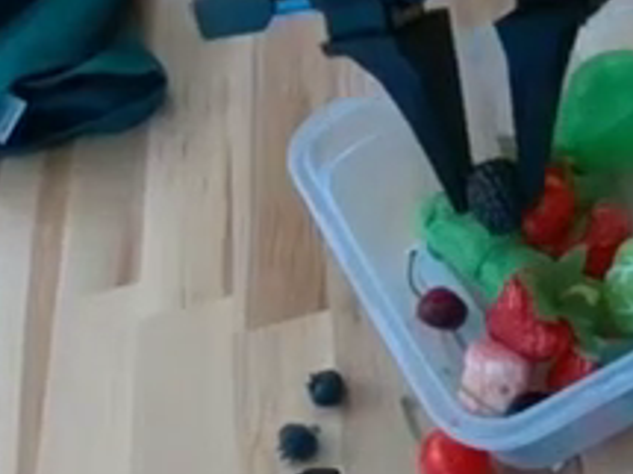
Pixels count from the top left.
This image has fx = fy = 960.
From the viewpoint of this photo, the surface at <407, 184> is 40 cm away.
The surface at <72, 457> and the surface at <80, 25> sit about 24 cm from each other.
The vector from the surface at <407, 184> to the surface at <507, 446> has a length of 15 cm.
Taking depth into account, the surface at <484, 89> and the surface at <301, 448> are 18 cm apart.
